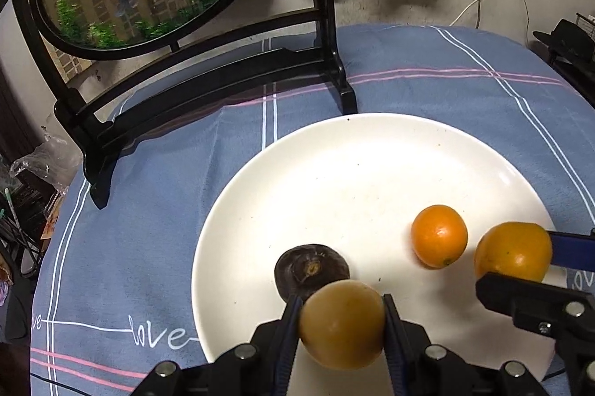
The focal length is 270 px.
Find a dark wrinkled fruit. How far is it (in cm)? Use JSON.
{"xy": [303, 269], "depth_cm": 15.8}
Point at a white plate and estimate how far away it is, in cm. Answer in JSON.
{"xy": [347, 184], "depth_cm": 21.2}
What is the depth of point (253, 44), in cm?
38.1
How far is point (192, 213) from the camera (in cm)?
21.4
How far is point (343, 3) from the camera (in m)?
0.66
